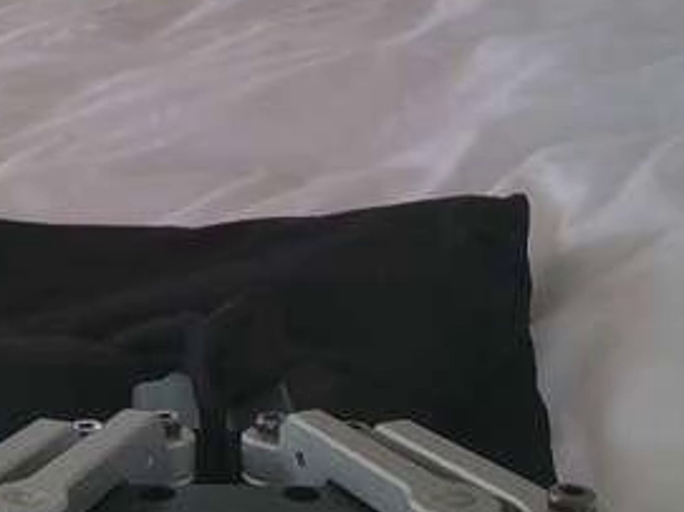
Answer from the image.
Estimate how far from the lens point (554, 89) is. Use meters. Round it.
0.65
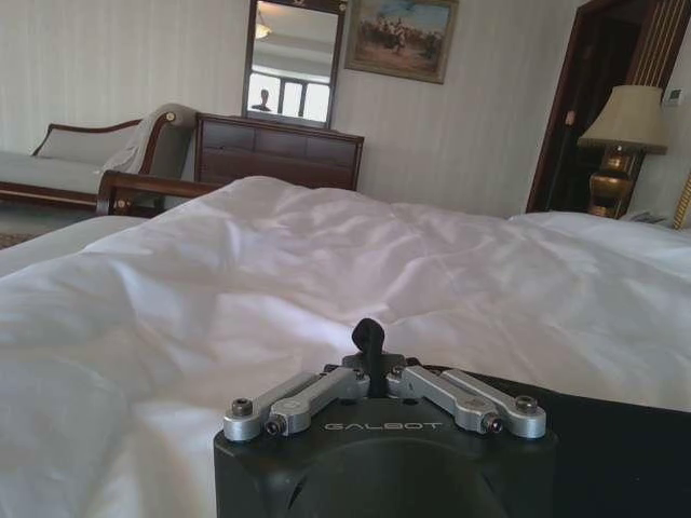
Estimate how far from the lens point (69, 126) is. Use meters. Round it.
3.20
